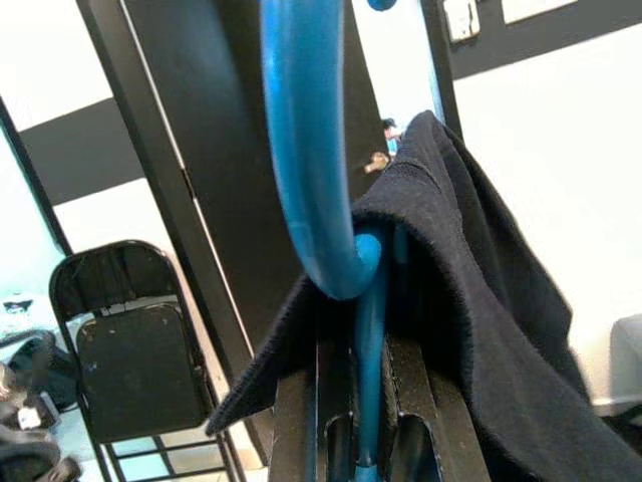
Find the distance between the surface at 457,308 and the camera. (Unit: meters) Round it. around 0.08 m
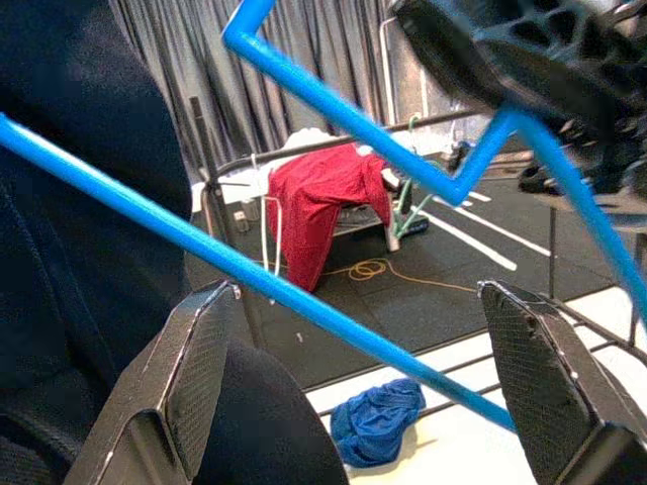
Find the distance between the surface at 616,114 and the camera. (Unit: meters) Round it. around 0.11 m
